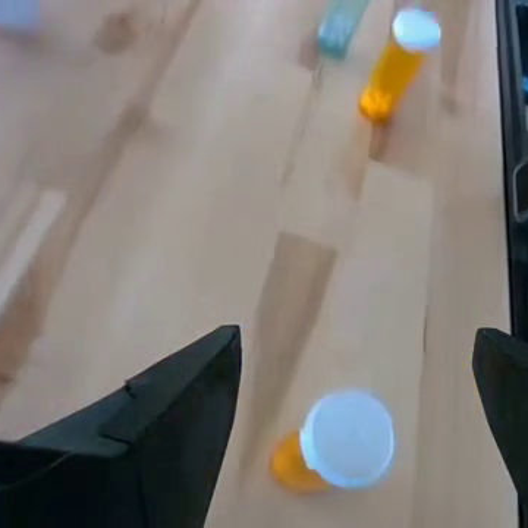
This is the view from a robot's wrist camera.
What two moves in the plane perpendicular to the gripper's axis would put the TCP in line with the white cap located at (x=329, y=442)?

0.9 centimetres left, 3.8 centimetres down.

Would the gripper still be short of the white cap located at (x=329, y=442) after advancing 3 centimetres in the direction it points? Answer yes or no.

No.

